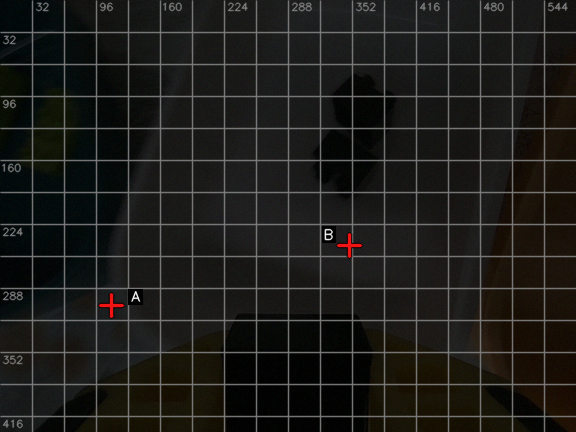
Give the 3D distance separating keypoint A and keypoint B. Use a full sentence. The actual distance between keypoint A and keypoint B is close to 6.4 inches.
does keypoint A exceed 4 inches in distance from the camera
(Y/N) Y
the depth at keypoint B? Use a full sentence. The distance between the lens and keypoint B is 8.3 inches.
